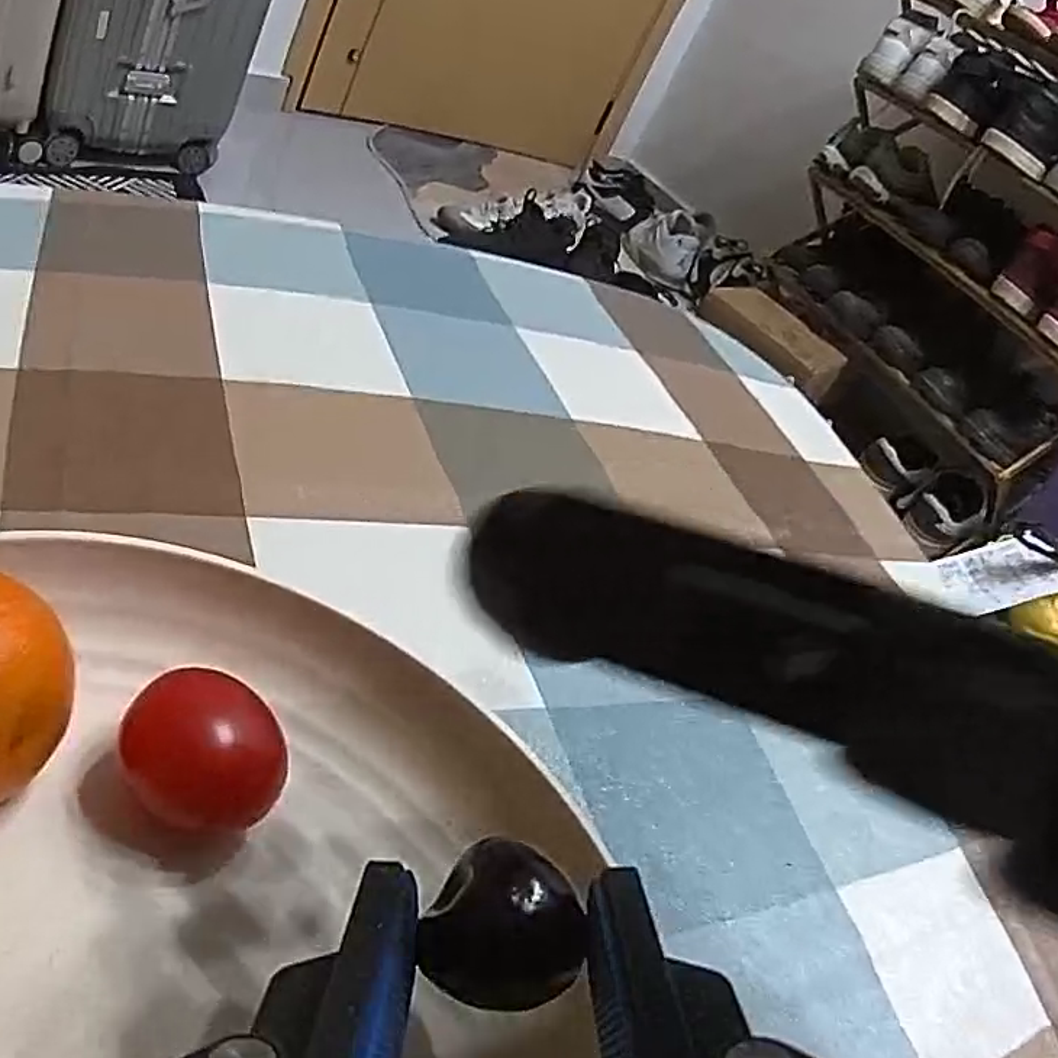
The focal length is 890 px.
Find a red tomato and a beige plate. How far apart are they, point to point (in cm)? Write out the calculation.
Red tomato: pixel (202, 750), depth ≈ 14.4 cm
Beige plate: pixel (90, 983), depth ≈ 13.3 cm
Difference across the image ≈ 4.4 cm
Depth difference = 14.4 - 13.3 = 1.1 cm
Total distance = √(difference across the image² + depth difference²) = √(4.4² + 1.1²) = 4.5 cm
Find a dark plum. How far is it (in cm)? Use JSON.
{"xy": [510, 961], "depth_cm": 12.1}
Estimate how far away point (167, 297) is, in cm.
28.0
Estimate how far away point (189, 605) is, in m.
0.169
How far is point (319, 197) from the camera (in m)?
1.478
